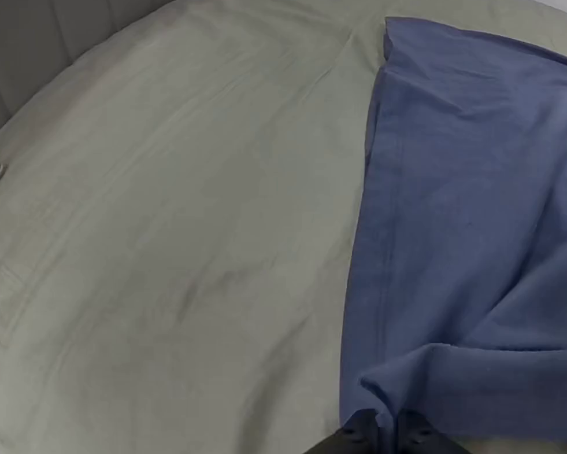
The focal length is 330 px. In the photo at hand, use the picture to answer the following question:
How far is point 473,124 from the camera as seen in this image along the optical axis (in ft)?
0.69

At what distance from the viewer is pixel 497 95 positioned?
233 millimetres

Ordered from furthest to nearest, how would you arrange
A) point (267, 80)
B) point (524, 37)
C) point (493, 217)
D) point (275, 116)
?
point (524, 37)
point (267, 80)
point (275, 116)
point (493, 217)

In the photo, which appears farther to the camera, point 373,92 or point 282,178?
point 373,92

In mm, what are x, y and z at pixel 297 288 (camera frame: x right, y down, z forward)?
(6, 29, 153)

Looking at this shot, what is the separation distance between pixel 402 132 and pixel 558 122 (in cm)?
14.7

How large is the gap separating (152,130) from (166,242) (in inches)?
5.06

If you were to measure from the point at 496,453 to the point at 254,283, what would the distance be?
5.28 inches

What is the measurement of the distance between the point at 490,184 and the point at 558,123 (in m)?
0.12

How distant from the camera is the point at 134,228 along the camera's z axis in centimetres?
19.8

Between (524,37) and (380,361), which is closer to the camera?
(380,361)

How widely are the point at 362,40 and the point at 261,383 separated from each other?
361 millimetres

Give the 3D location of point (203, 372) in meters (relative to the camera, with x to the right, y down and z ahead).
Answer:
(-0.038, 0.061, 0.135)

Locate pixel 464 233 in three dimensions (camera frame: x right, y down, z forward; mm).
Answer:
(92, 2, 152)

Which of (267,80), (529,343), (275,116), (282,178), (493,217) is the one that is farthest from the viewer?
(267,80)

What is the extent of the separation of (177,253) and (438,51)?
0.31 meters

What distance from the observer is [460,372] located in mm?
105

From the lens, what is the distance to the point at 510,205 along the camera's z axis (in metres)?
0.16

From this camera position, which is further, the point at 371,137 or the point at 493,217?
the point at 371,137

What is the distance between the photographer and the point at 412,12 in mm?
418

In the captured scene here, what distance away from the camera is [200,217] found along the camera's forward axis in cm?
19.3

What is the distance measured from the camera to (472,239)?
0.15m

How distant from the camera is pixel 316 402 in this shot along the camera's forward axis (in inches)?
4.68
